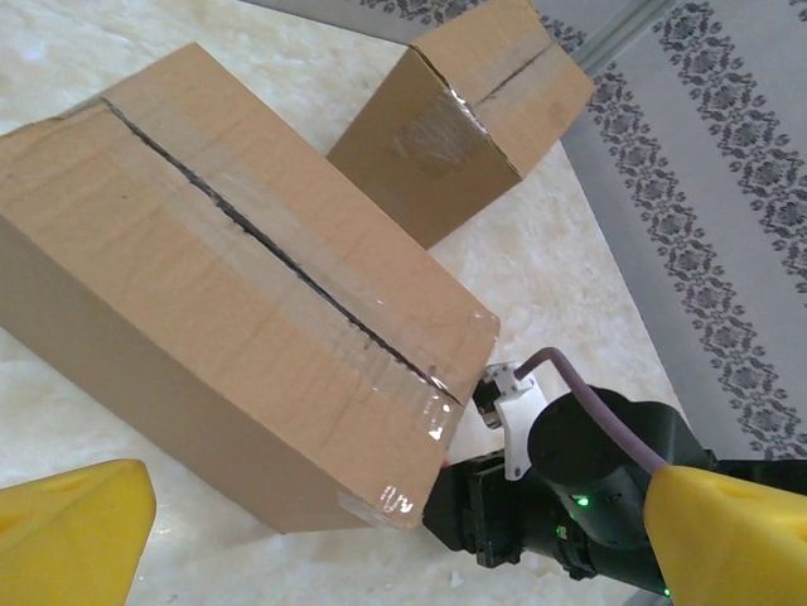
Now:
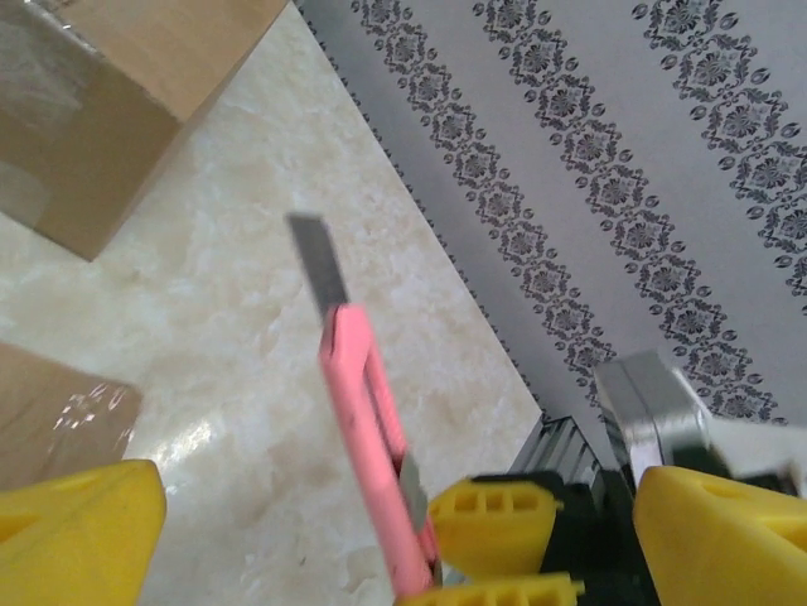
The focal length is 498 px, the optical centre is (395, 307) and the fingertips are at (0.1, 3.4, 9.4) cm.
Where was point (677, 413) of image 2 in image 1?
out of view
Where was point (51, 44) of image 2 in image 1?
[461, 127]
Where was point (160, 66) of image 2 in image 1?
[514, 145]
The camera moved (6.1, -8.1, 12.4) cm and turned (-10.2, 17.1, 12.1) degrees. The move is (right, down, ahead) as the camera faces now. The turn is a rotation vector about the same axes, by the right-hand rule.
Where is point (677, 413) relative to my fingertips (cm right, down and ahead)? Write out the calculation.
Same point in image 1: out of view, so can't triangulate
Depth by eye ≈ 14.2 cm
Right of the camera ≈ 8.2 cm
Down from the camera ≈ 3.1 cm
From the fingertips = (right, down, depth) - fingertips = (8.2, 3.1, 14.2) - (0.1, 3.4, 9.4) = (8.1, -0.3, 4.8) cm
Between the fingers? no
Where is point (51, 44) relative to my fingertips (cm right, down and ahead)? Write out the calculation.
Same point in image 1: (461, 127)
Lens distortion: small
Without the rotation = (461, 127) rotated by (10.2, -17.1, -12.1) degrees = (257, 20)
Disparity in x = 257 - 51 = 206 px
Pixels from centre = 257 - 395 = -138 px
Depth = (focal length × move right - pixels from centre × move ahead) / disparity = (498 × 6.1 - (-138) × 12.4) / 206 = (3037.8 - (-1711.2)) / 206 = 4749 / 206 = 23.1 cm
Right of the camera ≈ -16.2 cm
Down from the camera ≈ -12.3 cm
From the fingertips = (right, down, depth) - fingertips = (-16.2, -12.3, 23.1) - (0.1, 3.4, 9.4) = (-16.3, -15.7, 13.7) cm
Between the fingers? no
